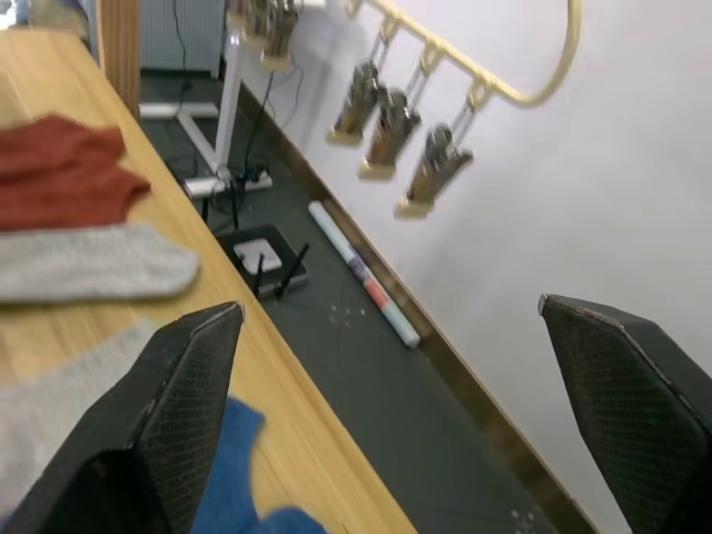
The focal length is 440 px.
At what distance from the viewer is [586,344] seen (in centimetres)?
8.5

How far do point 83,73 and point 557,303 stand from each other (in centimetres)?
65.8

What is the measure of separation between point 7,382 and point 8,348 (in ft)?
0.09

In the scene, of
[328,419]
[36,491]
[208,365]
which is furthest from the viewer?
[328,419]

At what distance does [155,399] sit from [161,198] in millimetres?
437

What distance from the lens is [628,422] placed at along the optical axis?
2.88 inches

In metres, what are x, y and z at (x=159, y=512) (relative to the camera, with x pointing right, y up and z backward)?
(-0.029, -0.036, -0.063)

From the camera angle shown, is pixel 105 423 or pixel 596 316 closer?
pixel 105 423

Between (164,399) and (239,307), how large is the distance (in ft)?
0.14

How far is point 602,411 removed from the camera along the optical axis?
8.0cm

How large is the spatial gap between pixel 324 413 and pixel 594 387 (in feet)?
1.02

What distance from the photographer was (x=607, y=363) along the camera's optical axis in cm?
7.8

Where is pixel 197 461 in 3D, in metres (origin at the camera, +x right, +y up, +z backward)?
(-0.028, -0.034, -0.075)

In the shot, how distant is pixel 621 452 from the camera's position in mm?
75

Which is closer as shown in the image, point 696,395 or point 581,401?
point 696,395

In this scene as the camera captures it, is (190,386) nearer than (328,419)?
Yes

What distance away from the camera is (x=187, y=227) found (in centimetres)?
44.0

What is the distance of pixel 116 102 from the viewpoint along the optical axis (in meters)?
0.53

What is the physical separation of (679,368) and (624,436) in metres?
0.02

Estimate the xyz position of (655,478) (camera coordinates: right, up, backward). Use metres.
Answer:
(0.047, -0.033, -0.067)

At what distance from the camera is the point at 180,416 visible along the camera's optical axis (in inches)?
2.71

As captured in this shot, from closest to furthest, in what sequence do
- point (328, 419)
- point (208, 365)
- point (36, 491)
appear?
point (36, 491)
point (208, 365)
point (328, 419)

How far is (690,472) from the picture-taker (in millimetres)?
61
